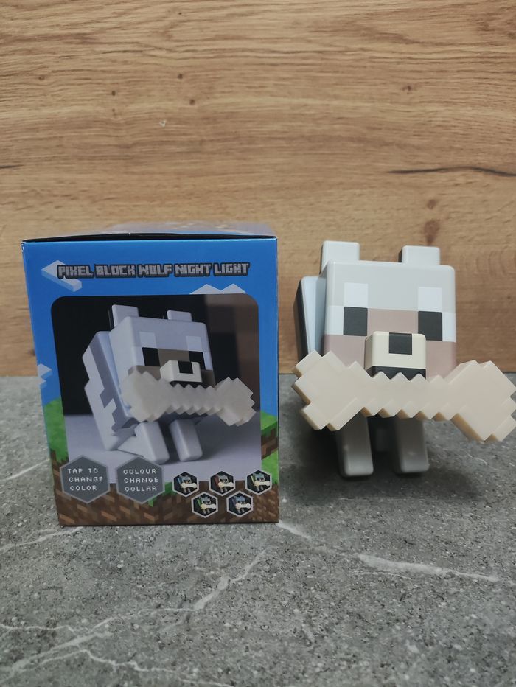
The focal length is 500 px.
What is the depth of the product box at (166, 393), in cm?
31.9
